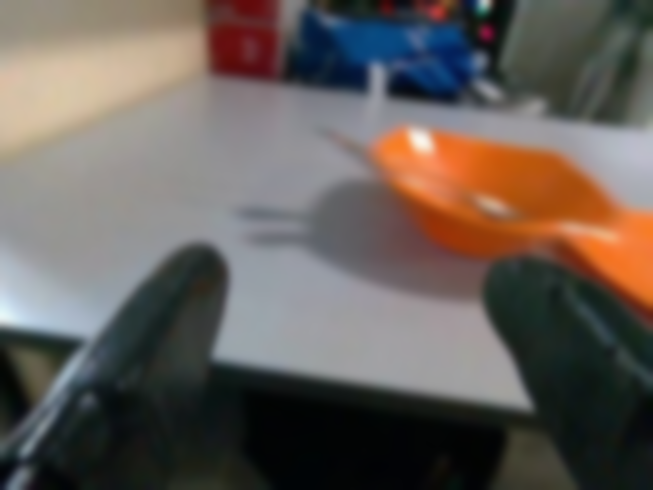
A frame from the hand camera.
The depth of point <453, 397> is 8in.
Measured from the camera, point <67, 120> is 19in away.
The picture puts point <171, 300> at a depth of 3in.
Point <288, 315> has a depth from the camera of 9in.
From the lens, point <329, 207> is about 14in away.
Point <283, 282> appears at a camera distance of 10in.
